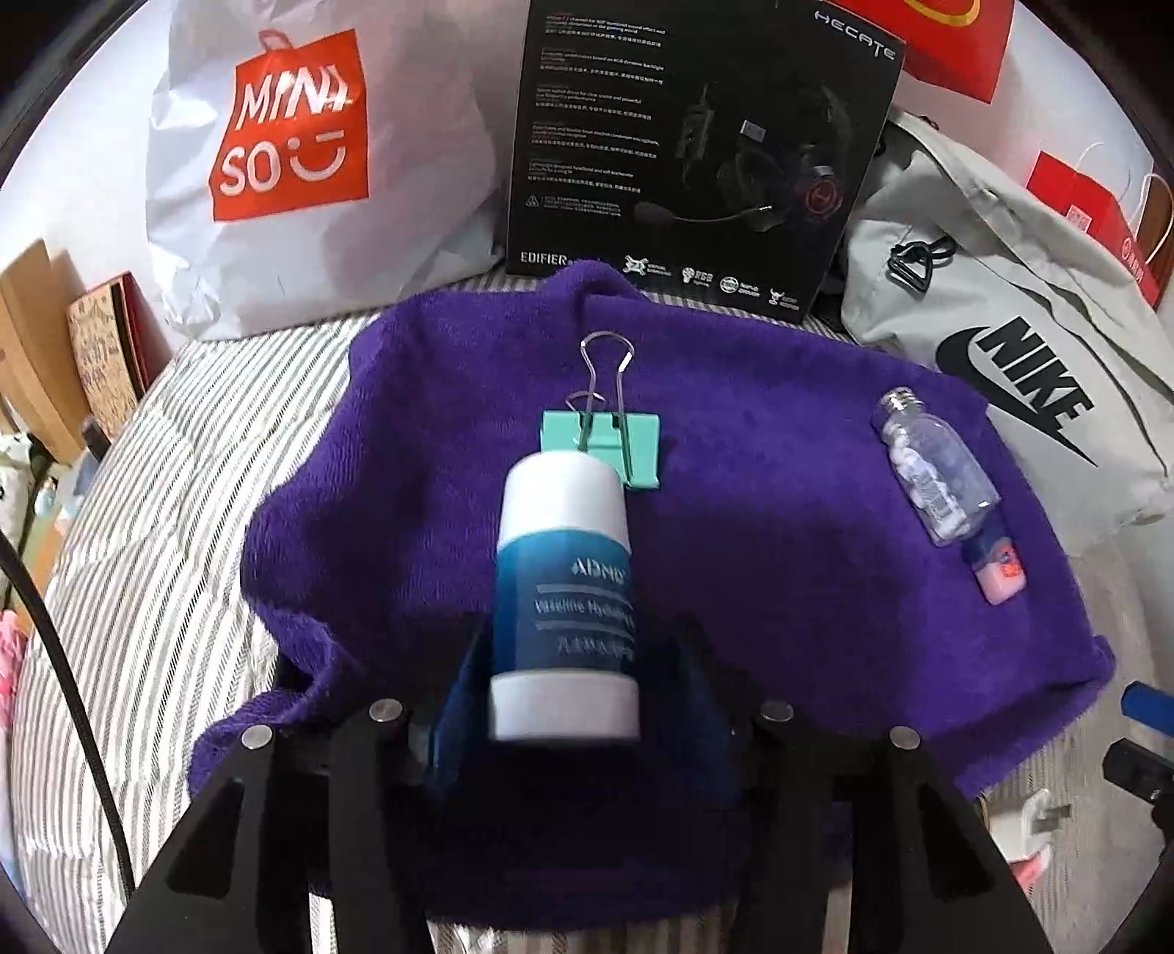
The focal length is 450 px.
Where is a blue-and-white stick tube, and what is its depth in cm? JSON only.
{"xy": [566, 588], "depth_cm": 10.0}
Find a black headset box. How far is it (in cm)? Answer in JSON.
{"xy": [698, 147], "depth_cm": 18.3}
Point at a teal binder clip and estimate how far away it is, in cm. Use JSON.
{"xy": [602, 441], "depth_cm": 15.4}
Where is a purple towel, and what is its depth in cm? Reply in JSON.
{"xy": [771, 588], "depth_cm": 14.5}
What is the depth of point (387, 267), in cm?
19.9
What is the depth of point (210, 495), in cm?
14.5
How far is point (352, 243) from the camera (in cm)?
17.2
